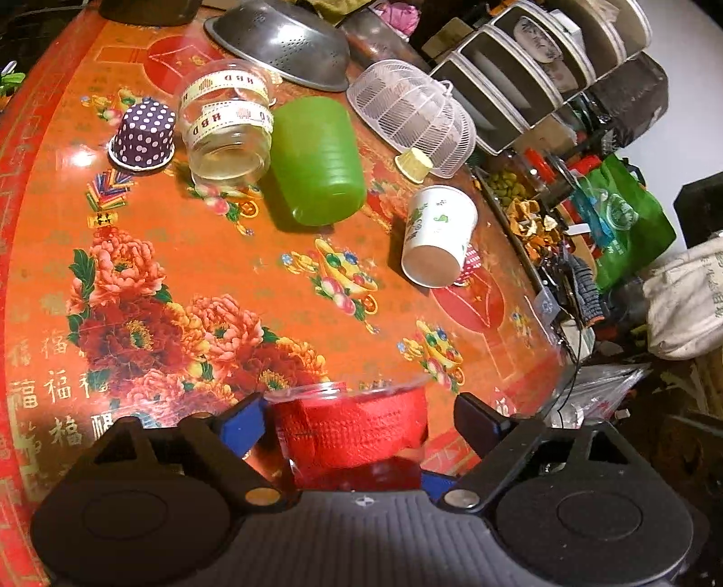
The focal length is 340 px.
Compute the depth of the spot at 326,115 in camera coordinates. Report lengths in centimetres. 20.0 centimeters.
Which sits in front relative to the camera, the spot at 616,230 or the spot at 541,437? The spot at 541,437.
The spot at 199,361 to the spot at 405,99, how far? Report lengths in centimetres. 39.8 centimeters.
